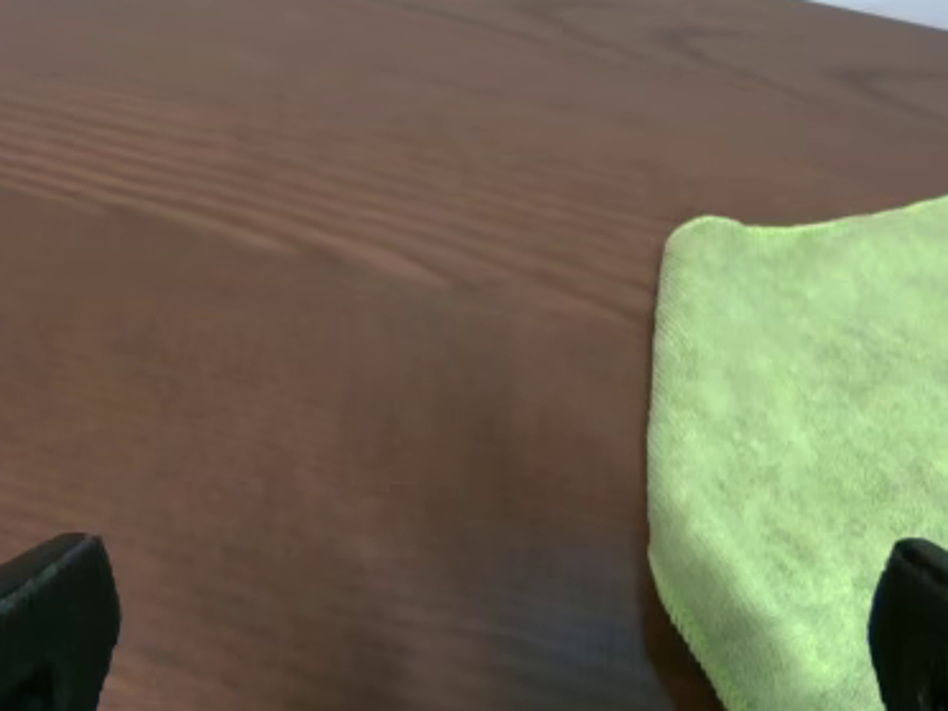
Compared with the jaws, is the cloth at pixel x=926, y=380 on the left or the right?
right
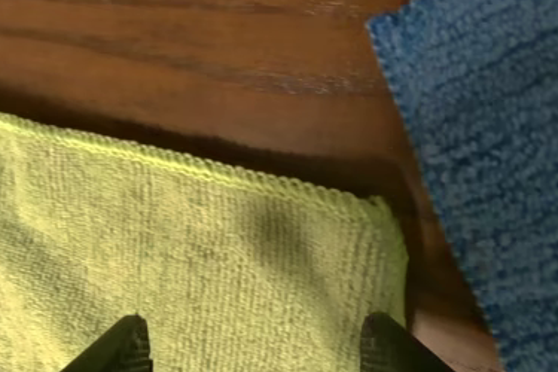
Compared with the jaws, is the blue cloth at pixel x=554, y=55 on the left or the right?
right
